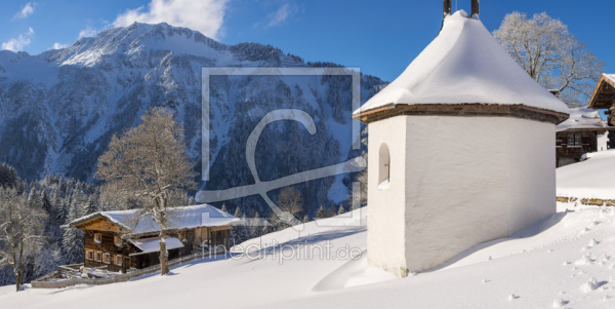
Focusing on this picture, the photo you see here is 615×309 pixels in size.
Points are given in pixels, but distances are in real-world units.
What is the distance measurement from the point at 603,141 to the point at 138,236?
65166 mm

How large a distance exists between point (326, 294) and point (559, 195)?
1093 cm

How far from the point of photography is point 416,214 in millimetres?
8620

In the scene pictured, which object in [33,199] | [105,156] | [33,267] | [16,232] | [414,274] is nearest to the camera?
[414,274]

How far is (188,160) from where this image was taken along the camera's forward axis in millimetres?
19868

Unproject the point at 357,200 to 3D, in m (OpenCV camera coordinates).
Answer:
(6.14, 5.83, 49.63)

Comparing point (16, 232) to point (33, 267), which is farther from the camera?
point (33, 267)

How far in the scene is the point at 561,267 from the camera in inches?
208

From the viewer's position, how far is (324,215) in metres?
57.3

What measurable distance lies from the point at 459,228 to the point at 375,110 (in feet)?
10.5

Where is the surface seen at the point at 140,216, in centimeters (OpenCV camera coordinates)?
(-804, 297, 1834)

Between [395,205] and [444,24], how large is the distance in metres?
5.58

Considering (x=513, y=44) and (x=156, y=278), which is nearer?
(x=156, y=278)

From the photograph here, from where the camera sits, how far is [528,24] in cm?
3111

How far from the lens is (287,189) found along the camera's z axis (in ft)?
203

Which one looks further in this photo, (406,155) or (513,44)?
(513,44)

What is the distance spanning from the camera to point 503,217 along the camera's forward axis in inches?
351

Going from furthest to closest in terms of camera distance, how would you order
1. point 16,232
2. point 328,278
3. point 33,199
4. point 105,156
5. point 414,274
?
point 33,199
point 16,232
point 105,156
point 328,278
point 414,274

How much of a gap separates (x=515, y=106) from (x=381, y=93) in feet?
9.47

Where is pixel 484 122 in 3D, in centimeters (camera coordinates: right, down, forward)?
(384, -68, 890)

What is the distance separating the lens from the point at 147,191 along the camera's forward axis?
59.3 feet

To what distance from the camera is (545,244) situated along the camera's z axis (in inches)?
281

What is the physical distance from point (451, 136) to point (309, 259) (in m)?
10.3
